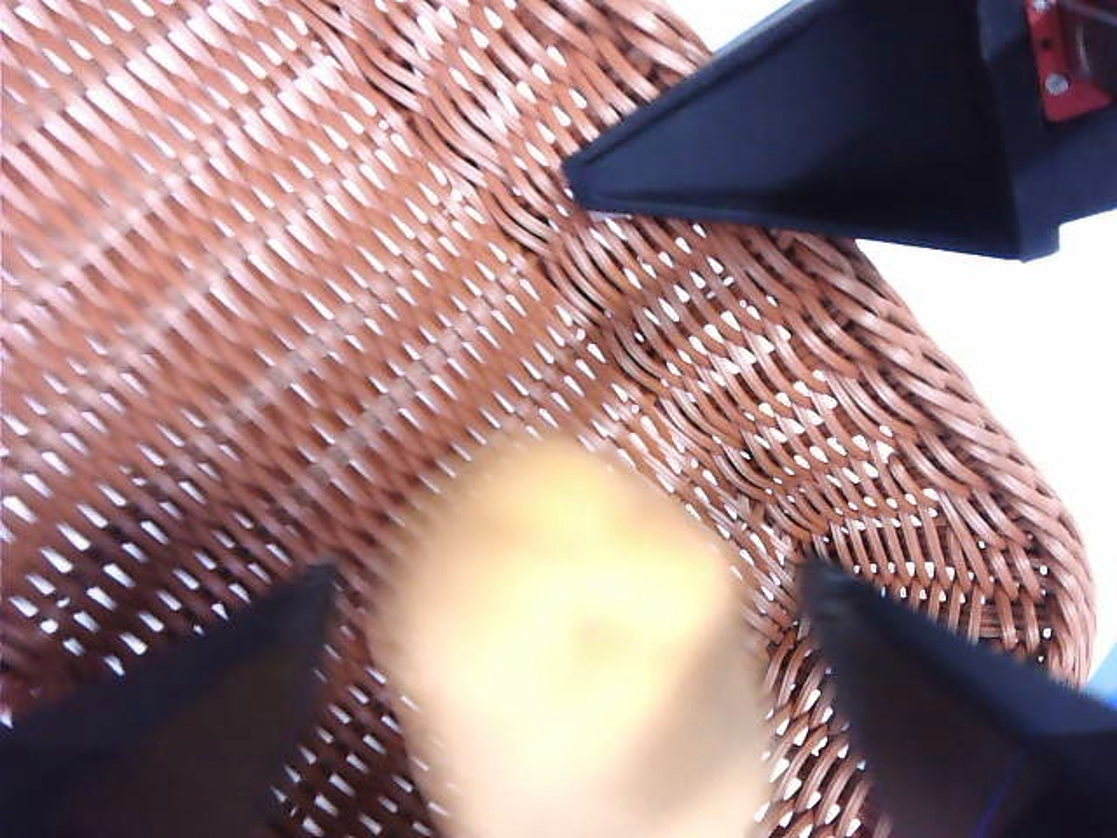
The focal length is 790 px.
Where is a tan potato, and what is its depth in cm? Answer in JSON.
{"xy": [571, 662], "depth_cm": 17.2}
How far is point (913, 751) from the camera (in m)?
0.095
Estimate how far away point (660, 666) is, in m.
0.176
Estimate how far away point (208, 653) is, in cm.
9.6
